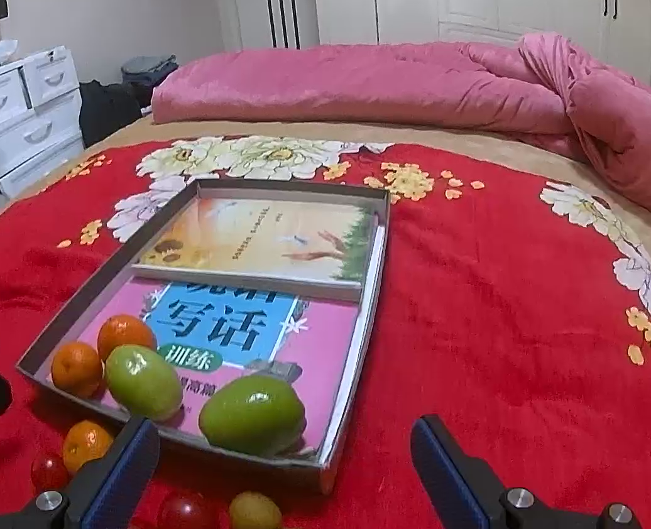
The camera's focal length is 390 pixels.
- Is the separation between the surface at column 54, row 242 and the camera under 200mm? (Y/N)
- N
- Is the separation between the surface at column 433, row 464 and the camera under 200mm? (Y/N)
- Y
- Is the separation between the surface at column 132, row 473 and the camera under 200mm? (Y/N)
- Y
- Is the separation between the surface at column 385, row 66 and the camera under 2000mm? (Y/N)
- Y
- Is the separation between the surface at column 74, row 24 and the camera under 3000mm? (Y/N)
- Y
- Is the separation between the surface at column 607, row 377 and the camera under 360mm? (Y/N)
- Y
